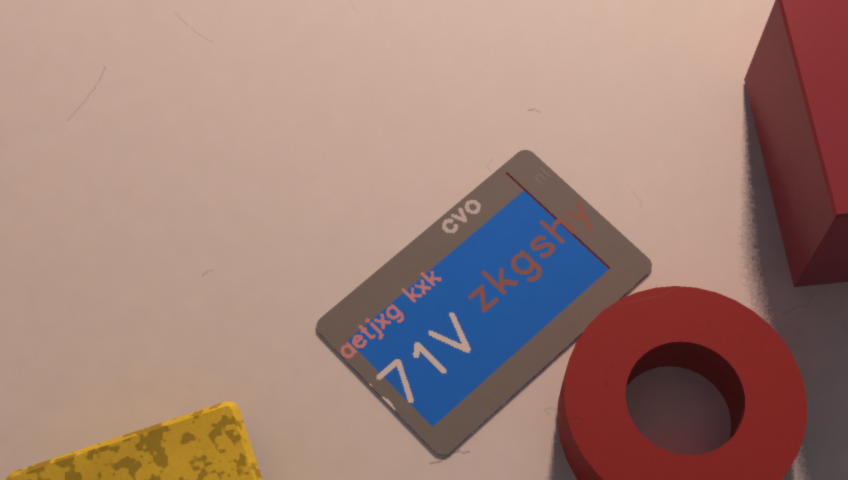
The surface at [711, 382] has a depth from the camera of 0.426m.
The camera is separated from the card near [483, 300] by 0.435m.
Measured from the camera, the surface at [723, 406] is 0.423m away.
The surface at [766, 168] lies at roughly 0.454m from the camera.
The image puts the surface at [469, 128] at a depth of 0.460m.
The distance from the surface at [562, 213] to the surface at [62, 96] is 0.156m.
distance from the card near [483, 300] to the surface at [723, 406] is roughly 0.074m
